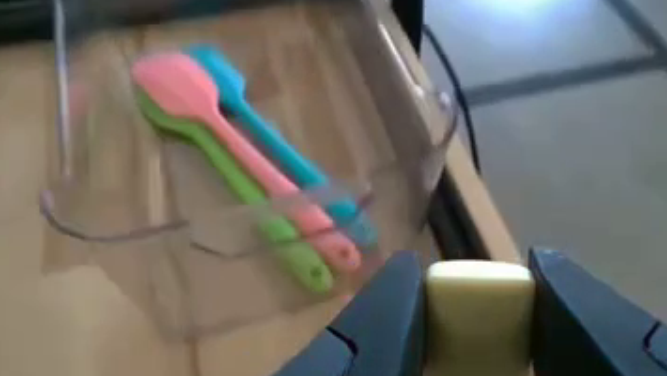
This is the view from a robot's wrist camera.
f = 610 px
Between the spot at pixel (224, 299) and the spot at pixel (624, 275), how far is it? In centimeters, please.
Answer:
About 116.8 cm, straight-line.
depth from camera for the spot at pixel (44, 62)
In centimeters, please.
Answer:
I'd say 47.1 cm.
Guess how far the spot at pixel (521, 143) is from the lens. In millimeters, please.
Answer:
That's 1527 mm.
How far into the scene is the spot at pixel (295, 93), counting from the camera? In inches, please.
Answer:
I'd say 17.2 in.
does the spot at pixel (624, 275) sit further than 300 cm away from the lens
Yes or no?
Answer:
No.
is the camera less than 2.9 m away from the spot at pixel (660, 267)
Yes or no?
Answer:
Yes.
